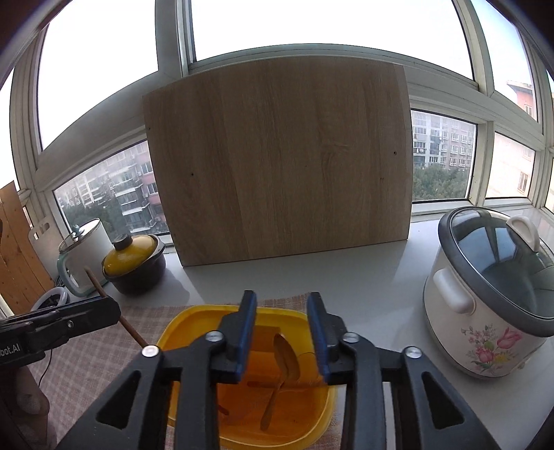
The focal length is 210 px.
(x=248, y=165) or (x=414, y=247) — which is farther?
(x=414, y=247)

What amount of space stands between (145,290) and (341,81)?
60.3 centimetres

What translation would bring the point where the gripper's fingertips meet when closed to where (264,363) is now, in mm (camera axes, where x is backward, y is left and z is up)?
(-89, 18, -106)

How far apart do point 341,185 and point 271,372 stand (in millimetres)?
352

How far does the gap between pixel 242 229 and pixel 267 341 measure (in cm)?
28.2

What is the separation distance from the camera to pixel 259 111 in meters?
0.338

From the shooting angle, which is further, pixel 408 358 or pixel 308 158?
pixel 308 158

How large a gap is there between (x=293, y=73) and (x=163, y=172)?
32.8 centimetres

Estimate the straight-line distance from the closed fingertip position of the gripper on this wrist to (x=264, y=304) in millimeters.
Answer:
242

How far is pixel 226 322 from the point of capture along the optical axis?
0.304 ft

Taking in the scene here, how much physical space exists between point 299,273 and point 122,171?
1.880 feet

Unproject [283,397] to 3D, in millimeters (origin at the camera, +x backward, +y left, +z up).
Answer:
(-216, -6, -198)

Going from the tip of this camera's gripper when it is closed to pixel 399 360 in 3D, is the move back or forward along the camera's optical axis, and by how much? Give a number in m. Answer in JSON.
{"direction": "back", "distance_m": 0.065}

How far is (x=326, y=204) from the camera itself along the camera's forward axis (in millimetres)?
420

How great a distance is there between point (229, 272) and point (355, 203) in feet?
1.006

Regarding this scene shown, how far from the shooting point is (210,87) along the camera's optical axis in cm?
31.0

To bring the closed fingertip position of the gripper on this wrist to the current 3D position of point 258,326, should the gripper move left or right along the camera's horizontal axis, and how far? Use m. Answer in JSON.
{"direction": "left", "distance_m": 0.020}

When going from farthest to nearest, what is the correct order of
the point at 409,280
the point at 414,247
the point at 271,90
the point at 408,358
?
1. the point at 414,247
2. the point at 409,280
3. the point at 271,90
4. the point at 408,358

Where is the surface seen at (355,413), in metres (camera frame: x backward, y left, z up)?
(-0.041, -0.021, -0.047)

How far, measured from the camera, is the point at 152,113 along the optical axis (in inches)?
12.69

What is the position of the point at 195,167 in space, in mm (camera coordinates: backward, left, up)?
(-382, 167, 145)

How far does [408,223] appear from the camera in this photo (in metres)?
0.441

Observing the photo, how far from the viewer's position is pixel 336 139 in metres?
0.362

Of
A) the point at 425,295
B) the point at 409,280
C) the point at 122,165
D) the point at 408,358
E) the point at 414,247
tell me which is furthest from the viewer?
the point at 122,165

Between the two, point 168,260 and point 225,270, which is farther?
point 168,260

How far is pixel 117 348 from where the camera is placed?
0.280 metres

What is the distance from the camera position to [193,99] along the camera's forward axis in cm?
31.9
